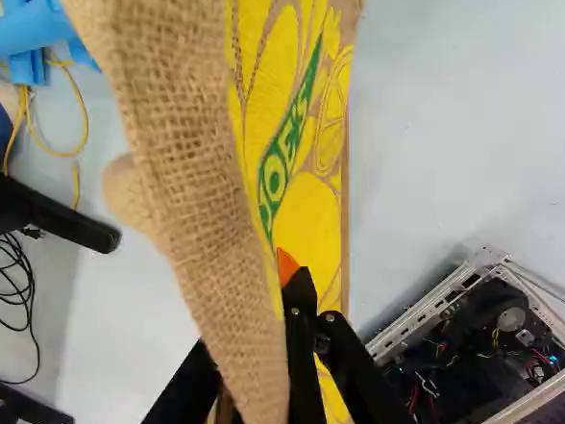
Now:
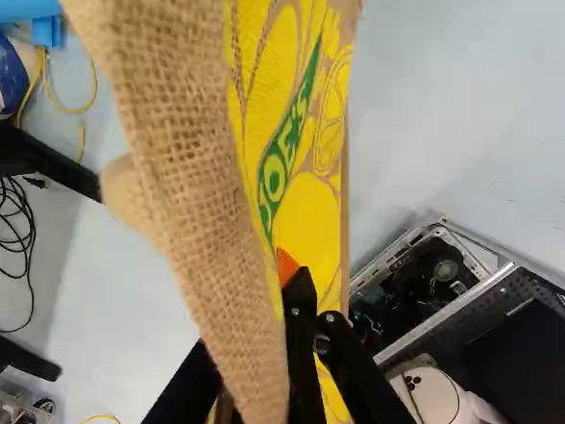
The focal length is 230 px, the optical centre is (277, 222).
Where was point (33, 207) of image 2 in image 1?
[29, 257]
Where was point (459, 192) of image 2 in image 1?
[514, 219]
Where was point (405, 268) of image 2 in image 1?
[459, 316]
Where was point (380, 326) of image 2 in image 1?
[434, 387]
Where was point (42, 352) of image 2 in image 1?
[52, 403]
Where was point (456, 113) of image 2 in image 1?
[509, 130]
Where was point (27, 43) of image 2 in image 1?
[6, 83]
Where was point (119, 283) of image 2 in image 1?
[128, 334]
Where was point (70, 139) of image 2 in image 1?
[63, 185]
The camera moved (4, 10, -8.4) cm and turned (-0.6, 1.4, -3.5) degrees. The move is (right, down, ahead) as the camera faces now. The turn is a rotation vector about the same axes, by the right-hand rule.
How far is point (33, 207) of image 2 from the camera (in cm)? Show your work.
Match in image 1: (29, 257)
Lens distortion: too large to triangulate
Depth by eye ≈ 71.4 cm
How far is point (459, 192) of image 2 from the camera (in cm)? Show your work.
Match in image 1: (514, 219)
Lens distortion: too large to triangulate
Depth by eye ≈ 61.2 cm
